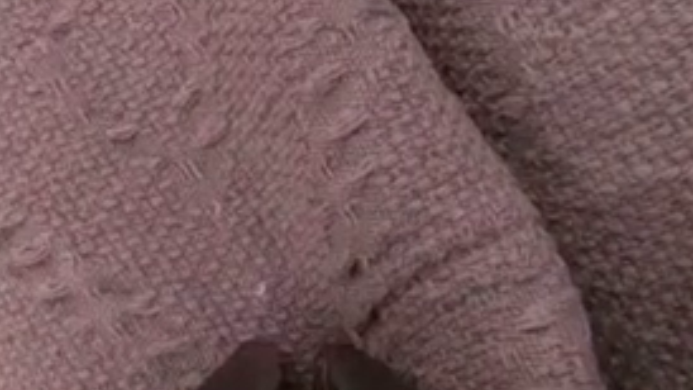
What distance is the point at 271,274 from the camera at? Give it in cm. 11.0
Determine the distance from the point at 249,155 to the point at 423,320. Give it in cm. 3.3
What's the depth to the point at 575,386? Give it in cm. 10.0
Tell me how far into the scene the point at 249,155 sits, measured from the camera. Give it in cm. 11.4
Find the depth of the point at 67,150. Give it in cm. 12.0
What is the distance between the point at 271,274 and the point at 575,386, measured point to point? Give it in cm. 4.0
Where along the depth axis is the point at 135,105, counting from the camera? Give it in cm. 12.0
